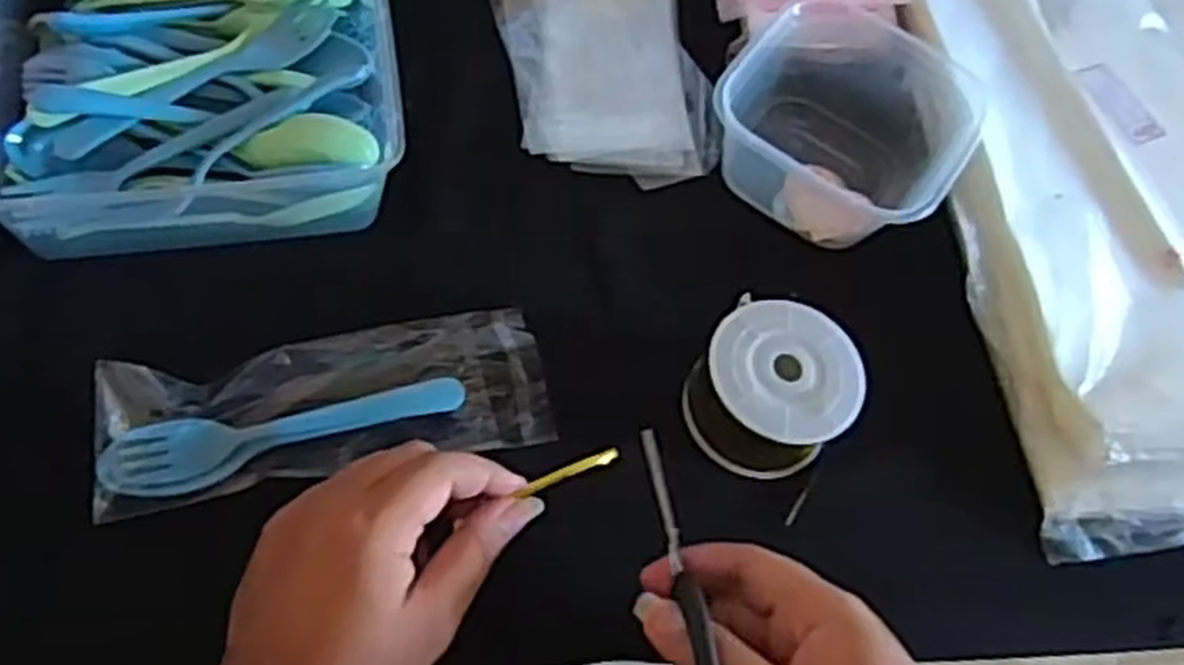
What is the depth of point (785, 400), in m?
0.433
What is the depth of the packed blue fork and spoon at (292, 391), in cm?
46.0
